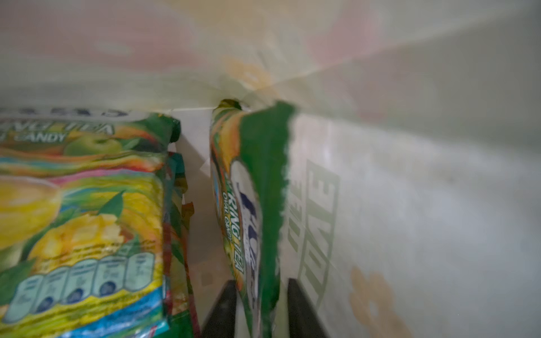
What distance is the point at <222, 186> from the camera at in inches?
4.8
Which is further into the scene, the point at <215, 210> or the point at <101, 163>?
point at <215, 210>
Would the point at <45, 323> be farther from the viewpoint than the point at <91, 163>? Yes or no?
No.
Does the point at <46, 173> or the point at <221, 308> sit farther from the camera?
point at <46, 173>
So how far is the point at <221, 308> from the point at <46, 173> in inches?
3.8
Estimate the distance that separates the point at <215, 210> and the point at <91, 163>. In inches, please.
3.8
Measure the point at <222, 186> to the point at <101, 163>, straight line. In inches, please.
2.4
